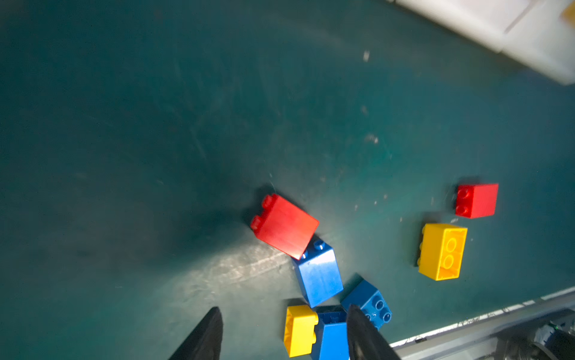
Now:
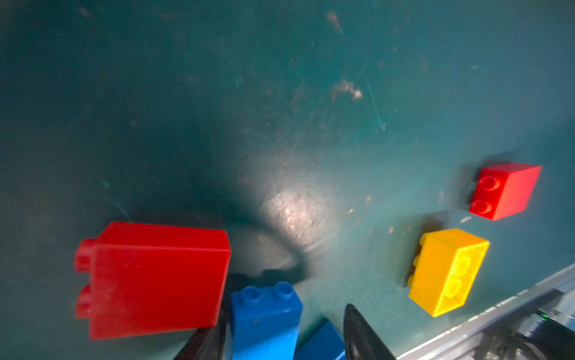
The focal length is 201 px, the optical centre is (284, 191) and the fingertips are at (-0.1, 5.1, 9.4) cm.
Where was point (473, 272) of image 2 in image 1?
[460, 251]
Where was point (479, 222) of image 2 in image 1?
[463, 221]
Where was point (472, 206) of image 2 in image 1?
[456, 210]
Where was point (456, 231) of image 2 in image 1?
[446, 224]
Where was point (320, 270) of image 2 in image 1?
[354, 243]
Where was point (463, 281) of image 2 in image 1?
[454, 258]
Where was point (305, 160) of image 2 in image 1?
[338, 172]
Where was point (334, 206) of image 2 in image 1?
[364, 200]
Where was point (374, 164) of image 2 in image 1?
[386, 177]
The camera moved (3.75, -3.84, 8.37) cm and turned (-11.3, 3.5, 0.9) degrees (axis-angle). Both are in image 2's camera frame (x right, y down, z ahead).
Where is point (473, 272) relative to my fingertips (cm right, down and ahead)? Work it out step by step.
Same point in image 1: (460, 251)
Lens distortion: small
Corrected for the turn = (460, 251) rotated by (11.3, -3.5, -0.9) degrees = (434, 205)
Parallax in y = 205 - 272 = -67 px
Pixels from centre = 205 - 191 = 14 px
Depth = (focal length · move down - pixels from centre · move ahead) / parallax = (201 · (-3.84) - 14 · 8.37) / (-67) = (-771.84 - 117.18) / (-67) = -889.02 / (-67) = 13.3 cm
Right of the camera ≈ 12.5 cm
Down from the camera ≈ 4.9 cm
From the fingertips = (right, down, depth) - fingertips = (12.5, 4.9, 13.3) - (-0.1, 5.1, 9.4) = (12.6, -0.2, 3.9) cm
If I closed now, would that point be between the fingertips? no
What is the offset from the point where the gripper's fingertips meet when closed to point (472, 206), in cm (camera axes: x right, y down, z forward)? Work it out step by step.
Same point in image 1: (456, 210)
Lens distortion: small
Corrected for the turn = (456, 210) rotated by (11.3, -3.5, -0.9) degrees = (436, 168)
Parallax in y = 168 - 206 = -38 px
Pixels from centre = 168 - 191 = -23 px
Depth = (focal length · move down - pixels from centre · move ahead) / parallax = (201 · (-3.84) - (-23) · 8.37) / (-38) = (-771.84 - (-192.51)) / (-38) = -579.33 / (-38) = 15.2 cm
Right of the camera = (x - centre x) · depth / focal length = (472 - 284) · 15.2 / 201 = 14.2 cm
Down from the camera = (y - centre y) · depth / focal length = (206 - 191) · 15.2 / 201 = 1.1 cm
From the fingertips = (right, down, depth) - fingertips = (14.2, 1.1, 15.2) - (-0.1, 5.1, 9.4) = (14.3, -4.0, 5.8) cm
If I closed now, would that point be between the fingertips? no
